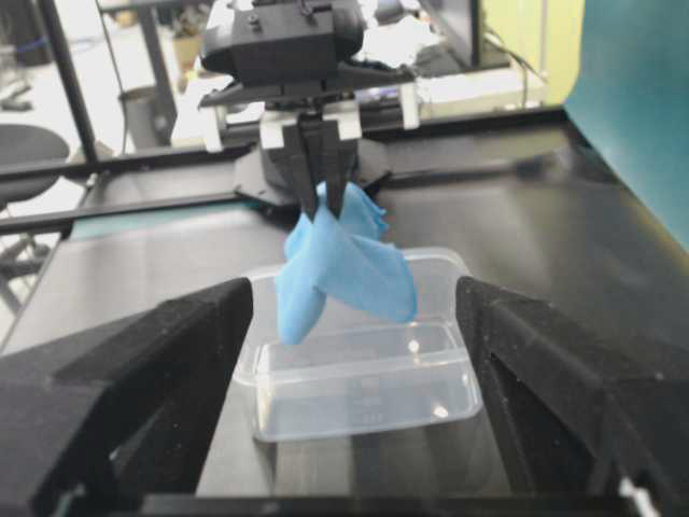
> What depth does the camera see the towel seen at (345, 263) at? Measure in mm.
425 mm.
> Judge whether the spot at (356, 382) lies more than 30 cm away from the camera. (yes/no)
Yes.
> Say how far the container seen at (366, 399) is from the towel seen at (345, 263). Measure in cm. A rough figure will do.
11 cm.
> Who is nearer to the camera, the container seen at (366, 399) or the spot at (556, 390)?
The spot at (556, 390).
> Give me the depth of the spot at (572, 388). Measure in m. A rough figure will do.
0.09 m.
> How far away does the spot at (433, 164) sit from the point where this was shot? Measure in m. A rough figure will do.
0.82 m.
